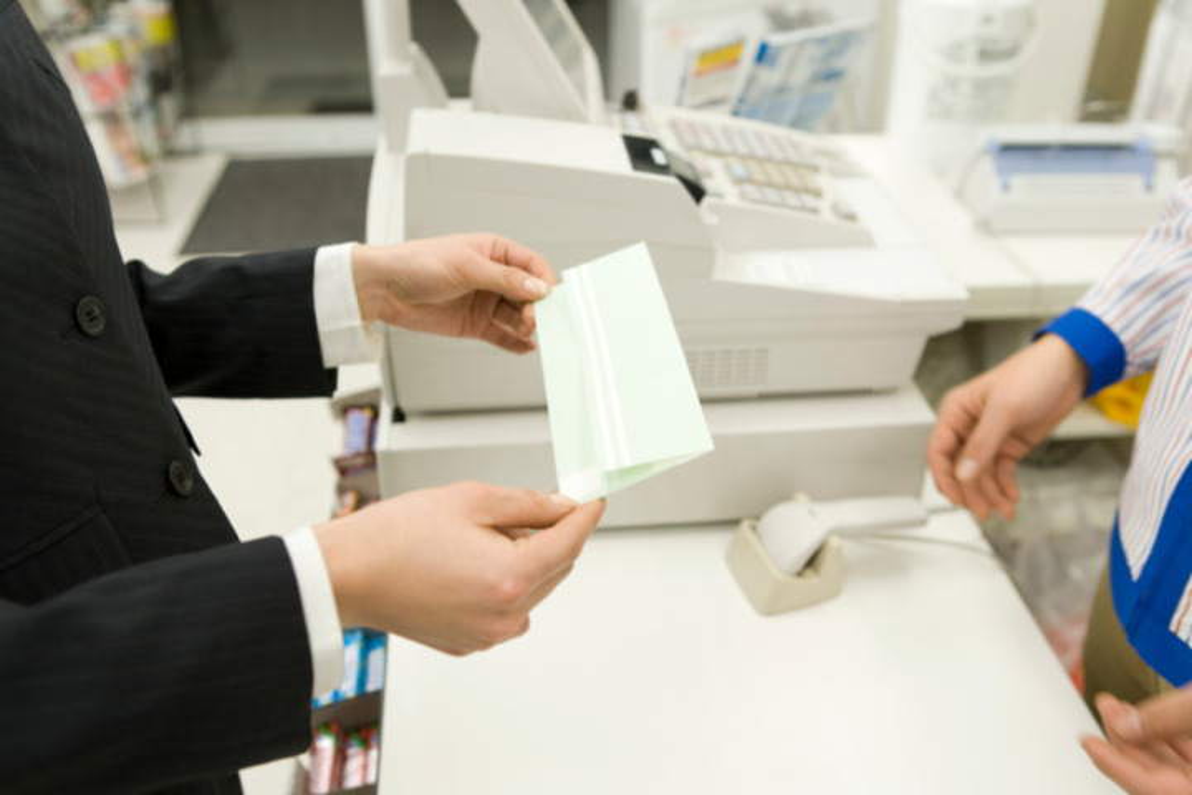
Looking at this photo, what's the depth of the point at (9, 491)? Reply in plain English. The camera is 677 mm from the point at (9, 491).
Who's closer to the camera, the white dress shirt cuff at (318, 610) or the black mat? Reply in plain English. Closer: the white dress shirt cuff
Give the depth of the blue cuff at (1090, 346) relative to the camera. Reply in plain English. Maybe 997 mm.
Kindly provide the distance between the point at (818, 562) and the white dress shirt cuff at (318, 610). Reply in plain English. Straight line: 493 mm.
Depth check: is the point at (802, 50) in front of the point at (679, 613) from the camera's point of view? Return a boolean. false
